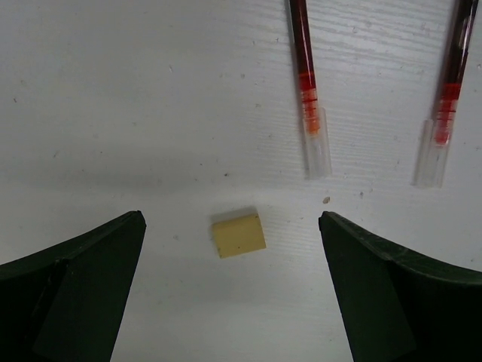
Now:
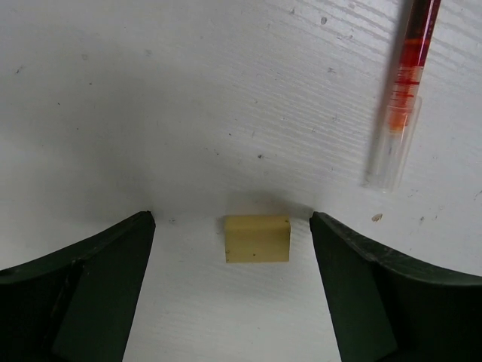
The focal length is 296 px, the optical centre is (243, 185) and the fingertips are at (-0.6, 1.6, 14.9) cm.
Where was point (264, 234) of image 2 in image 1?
[242, 230]
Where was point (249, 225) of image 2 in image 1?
[230, 226]
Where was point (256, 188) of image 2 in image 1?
[230, 198]
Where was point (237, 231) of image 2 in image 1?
[222, 231]
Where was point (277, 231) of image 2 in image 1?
[251, 226]
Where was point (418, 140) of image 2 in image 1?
[334, 136]
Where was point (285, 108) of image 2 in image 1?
[233, 137]
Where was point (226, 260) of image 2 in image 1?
[220, 257]
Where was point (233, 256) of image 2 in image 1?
[223, 252]
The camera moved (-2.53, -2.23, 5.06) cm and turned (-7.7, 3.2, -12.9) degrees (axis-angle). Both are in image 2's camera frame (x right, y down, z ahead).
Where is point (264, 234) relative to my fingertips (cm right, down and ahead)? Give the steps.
Match in image 1: (242, 230)
Lens distortion: small
Corrected for the turn = (242, 230) rotated by (7.7, -3.2, 12.9) degrees = (220, 187)
Disparity in y = 187 − 234 = -47 px
Pixels from centre = 187 − 185 = 2 px
Depth = (focal length × move down − pixels from centre × move ahead) ÷ disparity = (296 × (-2.23) − 2 × 5.06) ÷ (-47) = (-660.08 − 10.12) ÷ (-47) = -670.2 ÷ (-47) = 14.3 cm
Right of the camera = (x − centre x) × depth ÷ focal length = (264 − 243) × 14.3 ÷ 296 = 1.0 cm
Down from the camera = (y − centre y) × depth ÷ focal length = (234 − 185) × 14.3 ÷ 296 = 2.4 cm
From the fingertips = (right, down, depth) − fingertips = (1.0, 2.4, 14.3) − (-0.6, 1.6, 14.9) = (1.6, 0.8, -0.6) cm
Between the fingers? yes
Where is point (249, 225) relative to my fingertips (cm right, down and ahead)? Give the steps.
Match in image 1: (230, 226)
Lens distortion: small
Corrected for the turn = (230, 226) rotated by (7.7, -3.2, 12.9) degrees = (209, 181)
Disparity in y = 181 − 225 = -44 px
Pixels from centre = 181 − 185 = -4 px
Depth = (focal length × move down − pixels from centre × move ahead) ÷ disparity = (296 × (-2.23) − (-4) × 5.06) ÷ (-44) = (-660.08 − (-20.24)) ÷ (-44) = -639.84 ÷ (-44) = 14.5 cm
Right of the camera = (x − centre x) × depth ÷ focal length = (249 − 243) × 14.5 ÷ 296 = 0.3 cm
Down from the camera = (y − centre y) × depth ÷ focal length = (225 − 185) × 14.5 ÷ 296 = 2.0 cm
From the fingertips = (right, down, depth) − fingertips = (0.3, 2.0, 14.5) − (-0.6, 1.6, 14.9) = (0.9, 0.4, -0.4) cm
Between the fingers? yes
